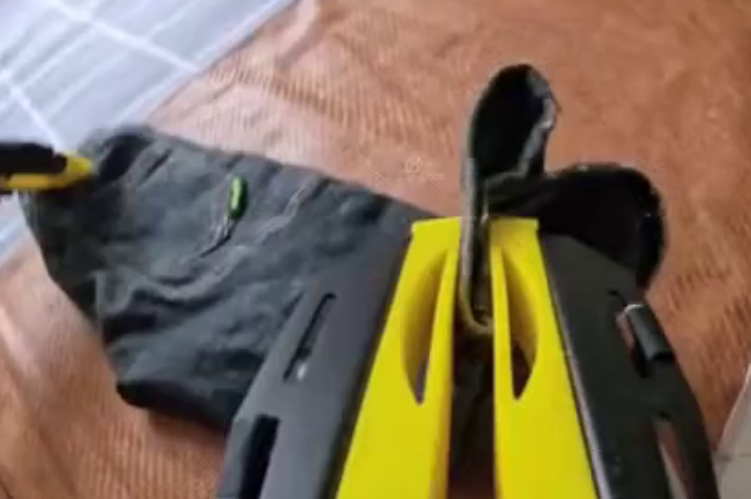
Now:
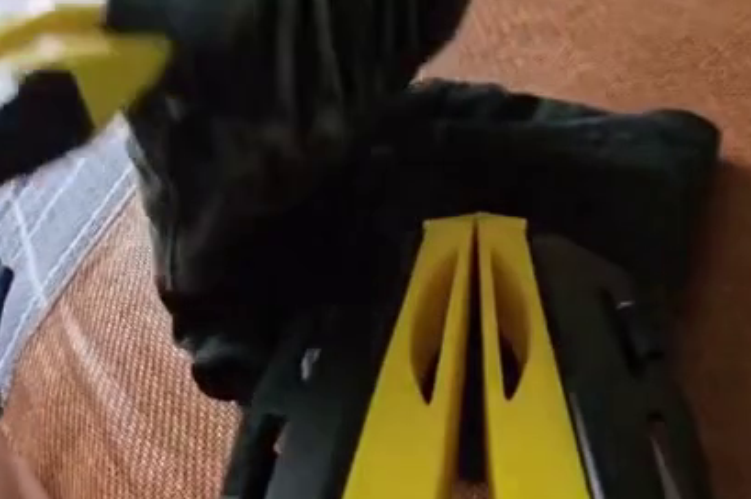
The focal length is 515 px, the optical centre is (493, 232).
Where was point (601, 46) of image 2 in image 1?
[448, 160]
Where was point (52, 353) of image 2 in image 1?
out of view
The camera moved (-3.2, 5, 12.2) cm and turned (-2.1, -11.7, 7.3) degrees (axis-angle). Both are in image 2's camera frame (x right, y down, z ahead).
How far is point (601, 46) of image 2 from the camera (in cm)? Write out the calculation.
Same point in image 1: (448, 160)
Lens distortion: too large to triangulate
Depth: about 35.8 cm
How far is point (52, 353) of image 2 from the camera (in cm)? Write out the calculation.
Same point in image 1: out of view, so can't triangulate
Depth: about 38.4 cm
